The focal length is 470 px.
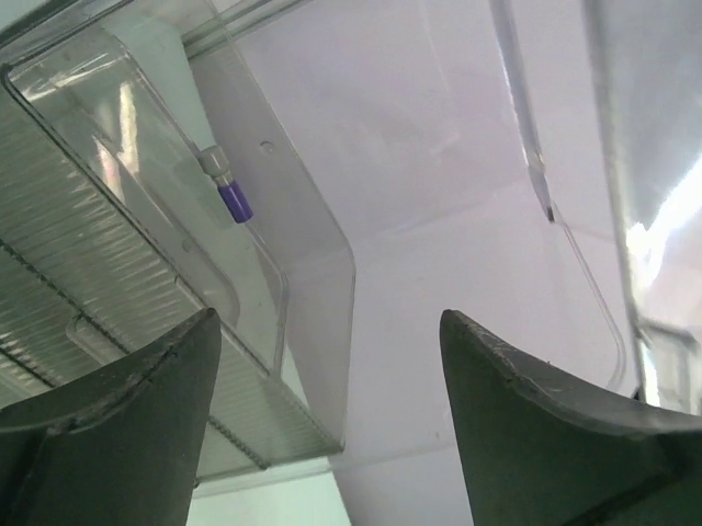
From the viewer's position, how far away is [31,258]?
185 millimetres

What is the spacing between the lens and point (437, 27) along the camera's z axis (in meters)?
0.59

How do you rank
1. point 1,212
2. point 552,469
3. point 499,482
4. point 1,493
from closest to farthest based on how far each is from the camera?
point 1,493 < point 552,469 < point 499,482 < point 1,212

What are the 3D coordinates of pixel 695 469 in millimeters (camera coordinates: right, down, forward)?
(36, 21, 49)

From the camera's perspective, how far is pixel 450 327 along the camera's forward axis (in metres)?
0.14

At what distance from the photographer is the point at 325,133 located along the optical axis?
2.076 ft

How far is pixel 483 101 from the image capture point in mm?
585

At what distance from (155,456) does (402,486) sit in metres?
0.64

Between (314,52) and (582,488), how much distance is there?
2.125 feet

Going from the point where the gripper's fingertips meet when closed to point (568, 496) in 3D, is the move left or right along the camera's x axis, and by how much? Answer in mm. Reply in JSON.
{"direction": "right", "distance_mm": 38}

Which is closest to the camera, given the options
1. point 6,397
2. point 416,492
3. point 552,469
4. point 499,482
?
point 552,469

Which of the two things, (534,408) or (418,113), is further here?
(418,113)

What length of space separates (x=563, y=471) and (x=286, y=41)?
66.4 centimetres

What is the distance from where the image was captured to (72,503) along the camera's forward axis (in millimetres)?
64

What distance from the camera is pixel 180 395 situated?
0.10 meters

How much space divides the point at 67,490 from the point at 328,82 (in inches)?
24.64

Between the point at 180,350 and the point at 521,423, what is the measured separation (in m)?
0.07

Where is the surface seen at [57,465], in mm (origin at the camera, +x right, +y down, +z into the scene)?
(-38, 26, 59)

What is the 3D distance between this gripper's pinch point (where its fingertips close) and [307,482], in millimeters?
456

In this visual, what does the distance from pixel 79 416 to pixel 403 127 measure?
587mm

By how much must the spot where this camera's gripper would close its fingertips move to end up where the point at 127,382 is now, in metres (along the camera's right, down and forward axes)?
(-0.036, 0.004, -0.062)

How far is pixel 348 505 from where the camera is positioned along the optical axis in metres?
0.64

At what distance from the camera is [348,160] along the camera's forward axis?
2.064 feet

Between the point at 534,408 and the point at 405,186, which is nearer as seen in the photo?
the point at 534,408

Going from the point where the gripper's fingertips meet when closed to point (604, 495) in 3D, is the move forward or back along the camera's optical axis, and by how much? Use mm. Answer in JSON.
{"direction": "back", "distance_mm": 87}

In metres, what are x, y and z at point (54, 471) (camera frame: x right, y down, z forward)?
(-0.038, 0.027, 0.059)

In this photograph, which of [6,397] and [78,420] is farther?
[6,397]
